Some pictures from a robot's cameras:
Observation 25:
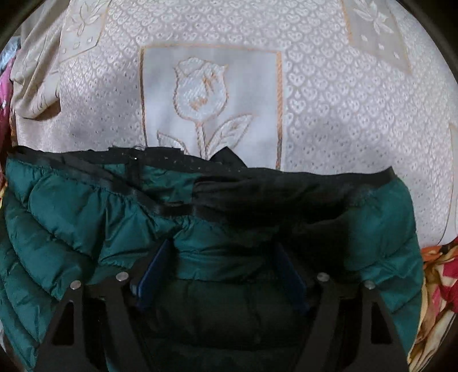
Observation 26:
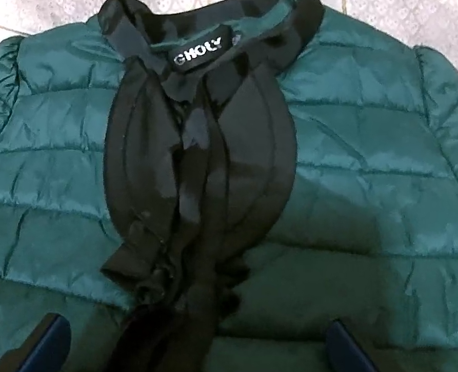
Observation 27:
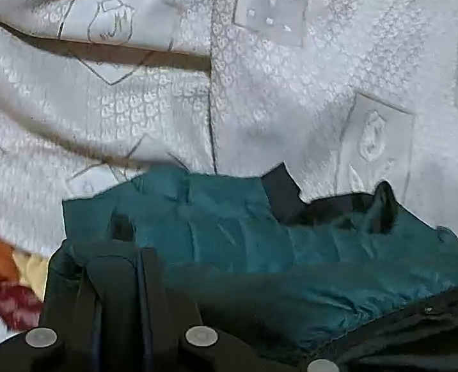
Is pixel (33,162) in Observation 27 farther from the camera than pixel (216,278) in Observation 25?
yep

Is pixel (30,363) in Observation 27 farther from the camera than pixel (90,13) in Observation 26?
nope

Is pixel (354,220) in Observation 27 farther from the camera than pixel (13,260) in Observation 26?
yep

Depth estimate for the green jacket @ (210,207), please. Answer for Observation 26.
16.4 cm

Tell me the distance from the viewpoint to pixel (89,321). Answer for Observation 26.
12.1 cm

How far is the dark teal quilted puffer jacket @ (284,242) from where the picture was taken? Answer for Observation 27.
33.9 cm

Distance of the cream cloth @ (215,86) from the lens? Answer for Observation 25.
12.1 cm

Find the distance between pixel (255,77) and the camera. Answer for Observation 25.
11.5 cm

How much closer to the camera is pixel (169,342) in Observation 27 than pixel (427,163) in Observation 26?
9.3 cm

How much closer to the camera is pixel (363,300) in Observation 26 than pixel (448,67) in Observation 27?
33.4 cm

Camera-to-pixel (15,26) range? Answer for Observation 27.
34.6 cm

